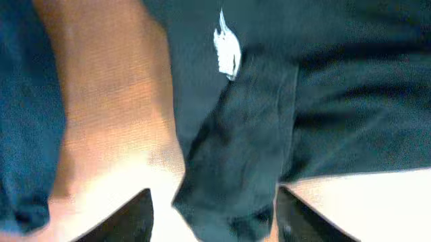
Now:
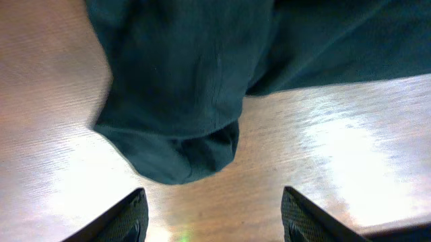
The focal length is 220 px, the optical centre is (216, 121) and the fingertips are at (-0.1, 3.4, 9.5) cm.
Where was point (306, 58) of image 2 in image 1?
[322, 157]
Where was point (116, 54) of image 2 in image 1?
[191, 157]
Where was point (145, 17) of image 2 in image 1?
[212, 138]
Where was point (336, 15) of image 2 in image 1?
[341, 130]
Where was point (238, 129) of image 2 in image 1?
[272, 209]
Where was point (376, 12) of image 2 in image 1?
[372, 126]
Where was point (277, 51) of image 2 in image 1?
[298, 155]
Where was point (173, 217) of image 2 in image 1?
out of view
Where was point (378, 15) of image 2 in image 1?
[374, 128]
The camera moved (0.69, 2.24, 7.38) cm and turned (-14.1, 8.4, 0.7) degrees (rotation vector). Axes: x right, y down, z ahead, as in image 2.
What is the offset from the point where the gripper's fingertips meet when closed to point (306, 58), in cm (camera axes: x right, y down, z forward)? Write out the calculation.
In image 1: (322, 157)
Lens distortion: small
Corrected for the turn = (322, 157) rotated by (14.1, -8.4, -0.7) degrees = (284, 101)
Parallax in y = 101 - 58 = 43 px
Pixels from centre = 101 - 121 = -20 px
Depth = (focal length × move down - pixels from centre × move ahead) / parallax = (220 × 2.24 - (-20) × 7.38) / 43 = (492.8 - (-147.6)) / 43 = 640.4 / 43 = 14.9 cm
Right of the camera = (x - centre x) × depth / focal length = (306 - 216) × 14.9 / 220 = 6.1 cm
Down from the camera = (y - centre y) × depth / focal length = (58 - 121) × 14.9 / 220 = -4.3 cm
From the fingertips = (right, down, depth) - fingertips = (6.1, -4.3, 14.9) - (-0.1, 3.4, 9.5) = (6.2, -7.7, 5.4) cm
Between the fingers? no
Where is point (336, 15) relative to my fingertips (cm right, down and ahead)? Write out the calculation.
In image 1: (341, 130)
Lens distortion: small
Corrected for the turn = (341, 130) rotated by (14.1, -8.4, -0.7) degrees = (303, 75)
Parallax in y = 75 - 15 = 60 px
Pixels from centre = 75 - 121 = -46 px
Depth = (focal length × move down - pixels from centre × move ahead) / parallax = (220 × 2.24 - (-46) × 7.38) / 60 = (492.8 - (-339.48)) / 60 = 832.28 / 60 = 13.9 cm
Right of the camera ≈ 7.7 cm
Down from the camera ≈ -6.8 cm
From the fingertips = (right, down, depth) - fingertips = (7.7, -6.8, 13.9) - (-0.1, 3.4, 9.5) = (7.8, -10.2, 4.4) cm
Between the fingers? no
